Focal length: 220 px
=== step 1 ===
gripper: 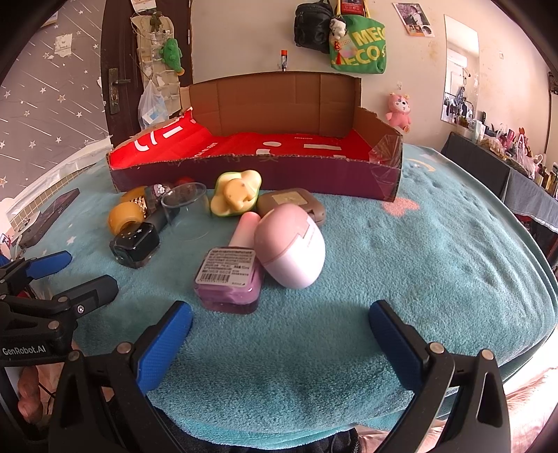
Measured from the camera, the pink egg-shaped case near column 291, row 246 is 10.6 centimeters away.
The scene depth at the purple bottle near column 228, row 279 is 10.4 centimeters.
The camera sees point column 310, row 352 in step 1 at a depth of 9.2 centimeters.
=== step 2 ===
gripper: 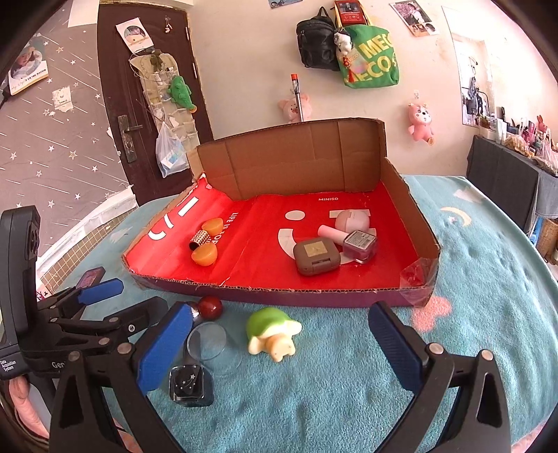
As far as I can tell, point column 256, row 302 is 20.9 centimeters from the camera.
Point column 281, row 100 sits 112.4 centimeters from the camera.
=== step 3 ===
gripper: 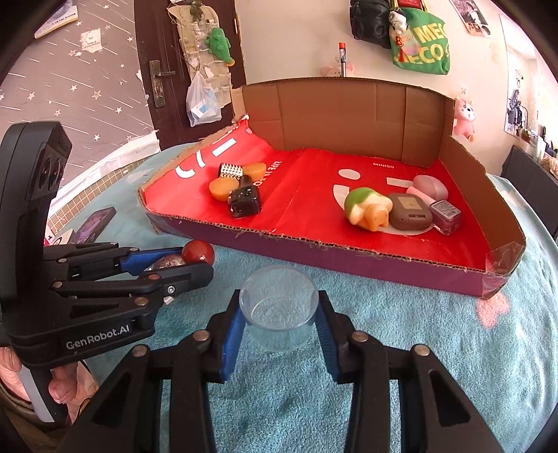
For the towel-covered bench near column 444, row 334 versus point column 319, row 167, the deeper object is point column 319, row 167.
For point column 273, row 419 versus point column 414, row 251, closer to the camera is point column 273, row 419.
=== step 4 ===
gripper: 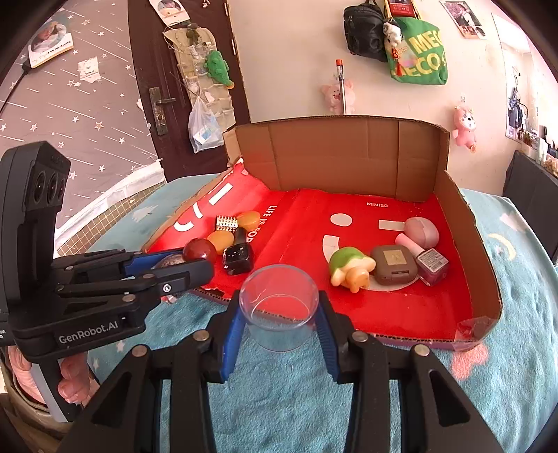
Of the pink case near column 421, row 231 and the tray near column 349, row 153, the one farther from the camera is the tray.
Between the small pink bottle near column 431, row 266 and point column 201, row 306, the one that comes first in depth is the small pink bottle near column 431, row 266.
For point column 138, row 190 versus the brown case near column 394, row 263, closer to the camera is the brown case near column 394, row 263.
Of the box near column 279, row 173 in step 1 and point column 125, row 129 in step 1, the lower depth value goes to the box near column 279, row 173 in step 1.
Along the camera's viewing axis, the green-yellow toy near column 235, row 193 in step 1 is 15.4 centimeters out.
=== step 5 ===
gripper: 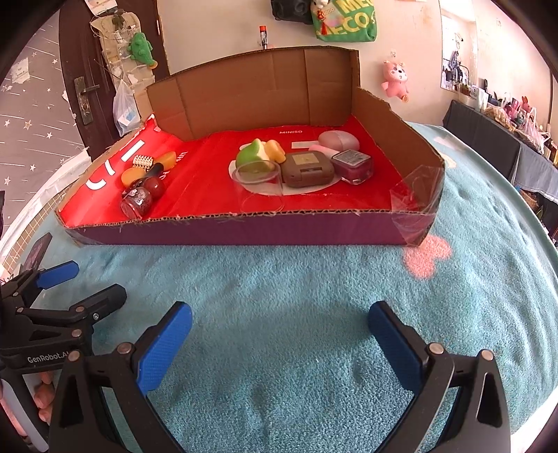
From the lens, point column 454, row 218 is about 15.0 centimeters away.
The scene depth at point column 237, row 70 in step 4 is 109.5 centimeters.
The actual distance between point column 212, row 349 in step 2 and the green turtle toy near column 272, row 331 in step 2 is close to 5.0 centimeters.
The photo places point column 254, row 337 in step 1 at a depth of 9.8 centimeters.
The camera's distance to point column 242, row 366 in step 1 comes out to 8.7 centimeters.
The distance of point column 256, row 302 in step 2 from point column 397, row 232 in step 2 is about 18.6 centimeters.
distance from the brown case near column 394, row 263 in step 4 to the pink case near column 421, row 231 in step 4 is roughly 6.9 centimeters
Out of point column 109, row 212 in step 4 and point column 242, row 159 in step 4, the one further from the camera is point column 109, row 212 in step 4.
